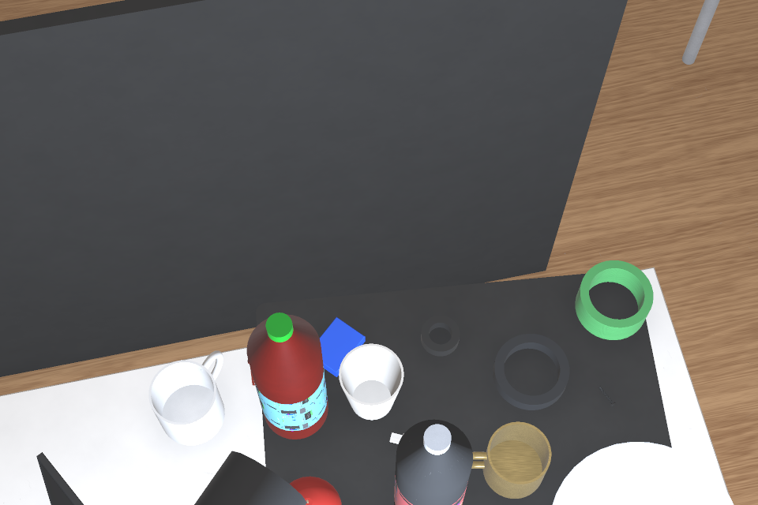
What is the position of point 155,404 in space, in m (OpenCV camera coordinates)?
(-0.292, 0.199, 1.636)

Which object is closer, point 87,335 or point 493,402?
point 493,402

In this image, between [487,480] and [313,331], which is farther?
[487,480]

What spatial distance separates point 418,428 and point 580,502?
0.327m

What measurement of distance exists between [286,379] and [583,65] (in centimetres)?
70.0

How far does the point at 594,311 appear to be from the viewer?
1.699m

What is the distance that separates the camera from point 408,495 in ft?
4.786

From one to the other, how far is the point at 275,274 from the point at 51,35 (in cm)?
85.5

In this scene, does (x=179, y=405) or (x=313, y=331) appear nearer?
(x=313, y=331)

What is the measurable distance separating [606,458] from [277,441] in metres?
0.437

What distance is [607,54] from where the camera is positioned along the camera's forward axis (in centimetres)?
182.4

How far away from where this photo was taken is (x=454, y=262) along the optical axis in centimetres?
240.4

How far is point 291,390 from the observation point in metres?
1.488

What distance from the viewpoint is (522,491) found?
1.605 m

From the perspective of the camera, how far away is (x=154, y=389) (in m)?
1.620

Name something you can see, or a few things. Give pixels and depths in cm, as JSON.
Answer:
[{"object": "mug", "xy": [515, 460], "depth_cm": 165.8}]

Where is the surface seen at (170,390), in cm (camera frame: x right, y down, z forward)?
(-28.0, 18.6, 168.5)

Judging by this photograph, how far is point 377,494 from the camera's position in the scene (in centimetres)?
164.3
